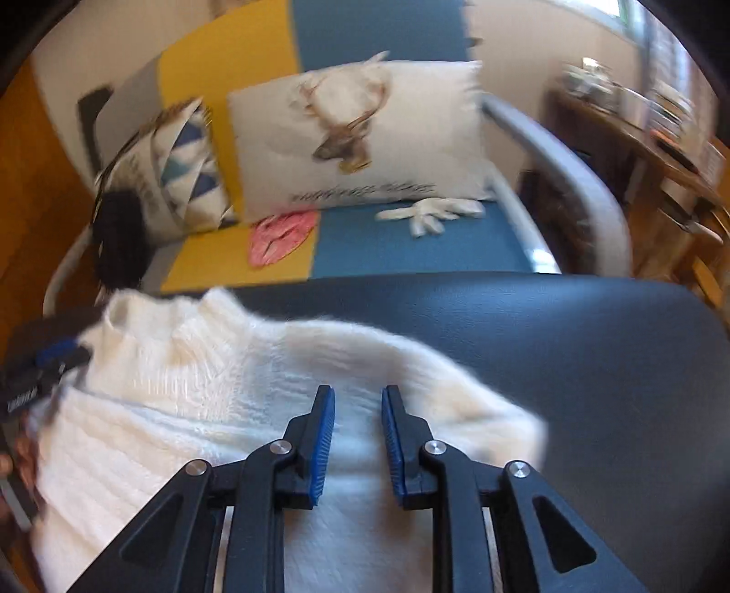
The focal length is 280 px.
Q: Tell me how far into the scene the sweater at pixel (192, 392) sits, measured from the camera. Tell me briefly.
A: About 5.4 inches.
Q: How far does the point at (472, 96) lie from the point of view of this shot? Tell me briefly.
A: Around 15.2 inches.
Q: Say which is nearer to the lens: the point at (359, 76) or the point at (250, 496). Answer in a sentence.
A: Pretty sure it's the point at (250, 496).
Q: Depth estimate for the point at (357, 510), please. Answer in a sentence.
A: The point at (357, 510) sits about 3.7 inches away.
